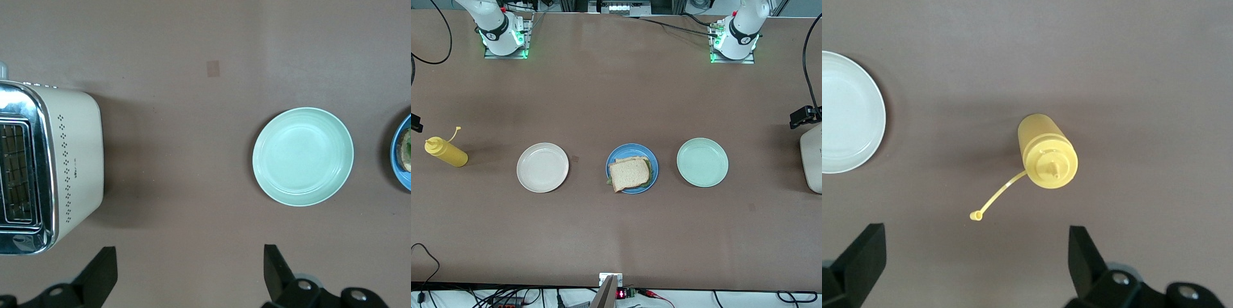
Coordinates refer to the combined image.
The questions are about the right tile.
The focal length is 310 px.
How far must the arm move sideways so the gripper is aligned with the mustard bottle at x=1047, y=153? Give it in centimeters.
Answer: 6.6 right
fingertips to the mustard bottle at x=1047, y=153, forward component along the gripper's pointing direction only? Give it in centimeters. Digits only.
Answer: 19.2
